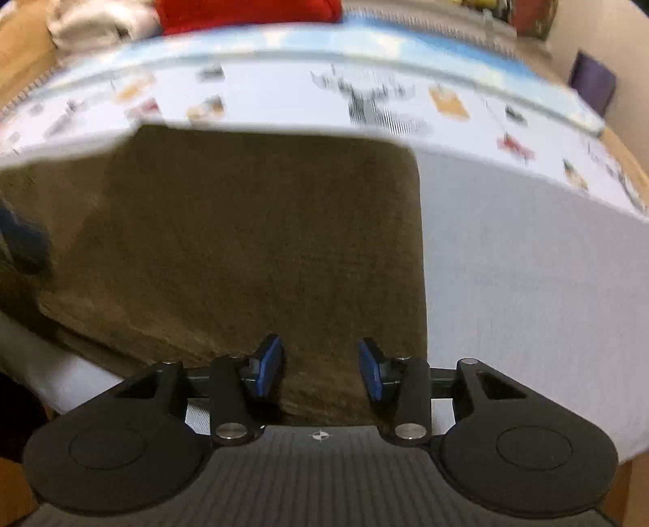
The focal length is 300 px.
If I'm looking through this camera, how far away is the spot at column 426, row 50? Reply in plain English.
The camera is 0.574 m from the spot at column 426, row 50.
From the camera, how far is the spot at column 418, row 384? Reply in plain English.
Around 0.080 m.
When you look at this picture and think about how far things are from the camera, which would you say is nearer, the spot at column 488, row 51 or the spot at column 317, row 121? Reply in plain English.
The spot at column 317, row 121 is in front.
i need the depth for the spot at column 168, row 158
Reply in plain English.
0.224 m from the camera.
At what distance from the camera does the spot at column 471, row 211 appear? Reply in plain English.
The depth is 0.274 m.
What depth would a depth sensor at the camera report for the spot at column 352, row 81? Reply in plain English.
The spot at column 352, row 81 sits about 0.426 m away.
